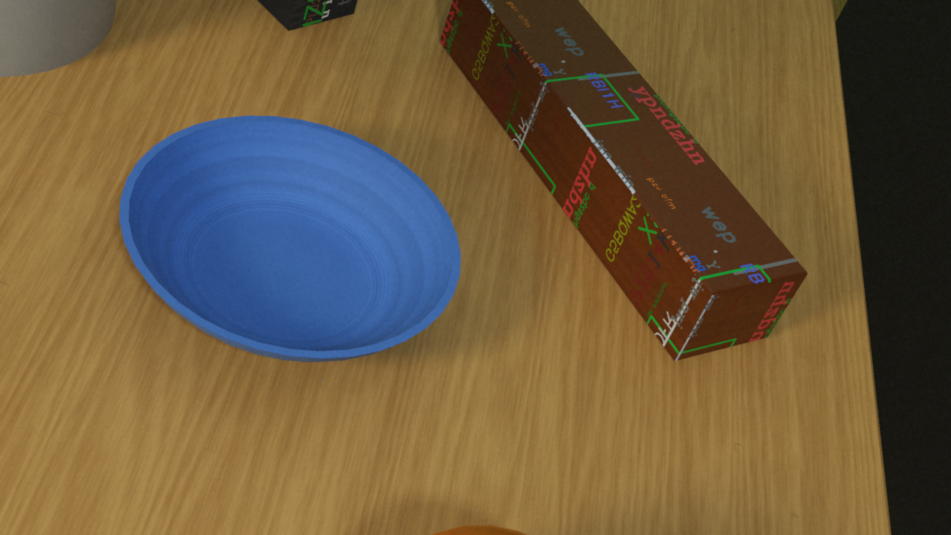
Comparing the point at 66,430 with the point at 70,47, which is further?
the point at 70,47

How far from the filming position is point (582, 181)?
0.564m

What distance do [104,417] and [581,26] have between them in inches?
10.89

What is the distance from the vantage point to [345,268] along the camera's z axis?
1.687 feet

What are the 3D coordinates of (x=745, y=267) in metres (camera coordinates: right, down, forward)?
(0.100, 0.000, 0.524)

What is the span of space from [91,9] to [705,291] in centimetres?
25.8

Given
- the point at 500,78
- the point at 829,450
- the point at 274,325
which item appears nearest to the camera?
the point at 274,325

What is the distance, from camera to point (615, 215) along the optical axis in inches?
21.62

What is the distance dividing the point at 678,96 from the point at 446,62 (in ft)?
0.372

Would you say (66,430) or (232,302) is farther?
(232,302)

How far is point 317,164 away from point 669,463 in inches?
6.70

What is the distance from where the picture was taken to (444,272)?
1.638ft

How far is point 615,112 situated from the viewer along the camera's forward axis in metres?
0.572

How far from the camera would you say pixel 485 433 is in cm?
48.3

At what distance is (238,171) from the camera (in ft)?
1.716

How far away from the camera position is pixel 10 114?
0.528 meters

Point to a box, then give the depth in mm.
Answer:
(625, 173), 545 mm

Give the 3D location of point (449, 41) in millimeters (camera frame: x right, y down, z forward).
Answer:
(-12, -101, 631)
